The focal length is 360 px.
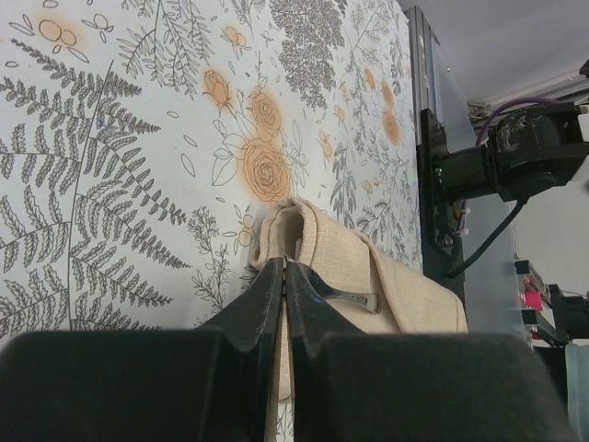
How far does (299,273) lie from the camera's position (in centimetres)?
12.3

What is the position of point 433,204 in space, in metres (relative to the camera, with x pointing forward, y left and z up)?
(0.426, -0.172, 0.023)

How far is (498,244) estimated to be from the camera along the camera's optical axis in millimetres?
695

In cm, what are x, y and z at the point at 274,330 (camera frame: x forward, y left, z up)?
(8.0, 0.3, -2.3)

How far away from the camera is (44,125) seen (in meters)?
0.135

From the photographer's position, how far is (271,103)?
0.241 meters

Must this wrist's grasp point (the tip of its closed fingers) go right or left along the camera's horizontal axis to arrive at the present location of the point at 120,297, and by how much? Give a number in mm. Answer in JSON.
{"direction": "left", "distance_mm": 65}

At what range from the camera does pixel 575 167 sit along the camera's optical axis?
0.357 metres

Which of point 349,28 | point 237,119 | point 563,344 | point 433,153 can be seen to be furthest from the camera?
point 563,344

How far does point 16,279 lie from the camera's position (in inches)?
4.70

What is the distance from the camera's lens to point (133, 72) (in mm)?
168

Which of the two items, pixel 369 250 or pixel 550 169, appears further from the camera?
pixel 550 169

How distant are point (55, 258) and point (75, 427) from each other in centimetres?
12.1

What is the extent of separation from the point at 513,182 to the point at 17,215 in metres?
0.429

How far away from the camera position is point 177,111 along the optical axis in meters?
0.182

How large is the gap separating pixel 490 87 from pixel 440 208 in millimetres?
403

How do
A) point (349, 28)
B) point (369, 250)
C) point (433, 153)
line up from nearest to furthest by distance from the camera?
point (369, 250) < point (349, 28) < point (433, 153)

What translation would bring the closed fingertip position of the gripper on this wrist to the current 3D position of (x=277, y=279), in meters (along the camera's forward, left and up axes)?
(-0.032, 0.002, 0.000)

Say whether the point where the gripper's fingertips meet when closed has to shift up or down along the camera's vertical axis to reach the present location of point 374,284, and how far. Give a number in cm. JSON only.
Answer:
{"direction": "down", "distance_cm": 2.6}

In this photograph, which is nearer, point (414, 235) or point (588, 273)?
point (414, 235)

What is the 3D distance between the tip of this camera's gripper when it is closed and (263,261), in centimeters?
4.8

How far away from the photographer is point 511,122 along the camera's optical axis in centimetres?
38.7

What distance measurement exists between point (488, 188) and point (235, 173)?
34.2 centimetres

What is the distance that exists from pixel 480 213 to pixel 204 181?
575 mm

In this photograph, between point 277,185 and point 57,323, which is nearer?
point 57,323

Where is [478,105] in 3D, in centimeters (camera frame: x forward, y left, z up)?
(72.2, -38.5, 24.0)

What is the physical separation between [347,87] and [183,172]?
0.692 feet
